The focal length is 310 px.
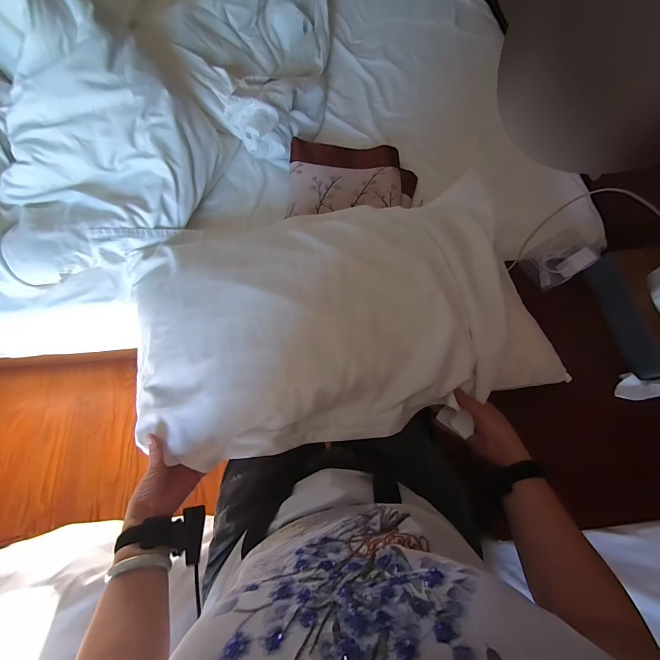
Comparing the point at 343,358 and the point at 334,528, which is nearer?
the point at 334,528

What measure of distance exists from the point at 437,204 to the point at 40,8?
730 mm

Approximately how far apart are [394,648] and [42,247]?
72.4cm

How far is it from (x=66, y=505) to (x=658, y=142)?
1.740 meters

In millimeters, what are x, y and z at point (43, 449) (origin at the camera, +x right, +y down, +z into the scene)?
(-883, 370, 957)

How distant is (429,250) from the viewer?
1.680 ft

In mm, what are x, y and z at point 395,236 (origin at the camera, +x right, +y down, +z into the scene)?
(110, -157, 520)

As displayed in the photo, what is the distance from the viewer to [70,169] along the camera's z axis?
1.868 feet

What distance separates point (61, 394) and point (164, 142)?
920 mm

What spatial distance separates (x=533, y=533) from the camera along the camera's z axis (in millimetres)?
373

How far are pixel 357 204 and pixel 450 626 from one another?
0.686m

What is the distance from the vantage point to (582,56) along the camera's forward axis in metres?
0.727

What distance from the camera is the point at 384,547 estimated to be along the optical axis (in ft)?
0.831

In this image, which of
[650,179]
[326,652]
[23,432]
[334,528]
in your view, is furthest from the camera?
[23,432]

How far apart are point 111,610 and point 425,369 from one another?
467mm

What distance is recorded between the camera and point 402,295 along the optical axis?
0.478 metres

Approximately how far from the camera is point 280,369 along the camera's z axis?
454 millimetres

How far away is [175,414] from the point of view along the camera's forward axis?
1.504ft

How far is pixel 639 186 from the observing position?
2.222 ft

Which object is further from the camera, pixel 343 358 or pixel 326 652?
pixel 343 358

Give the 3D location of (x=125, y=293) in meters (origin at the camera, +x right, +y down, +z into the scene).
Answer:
(-0.414, -0.073, 0.627)

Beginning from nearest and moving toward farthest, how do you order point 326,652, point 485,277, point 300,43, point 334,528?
1. point 326,652
2. point 334,528
3. point 485,277
4. point 300,43

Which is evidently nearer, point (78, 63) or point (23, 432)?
point (78, 63)
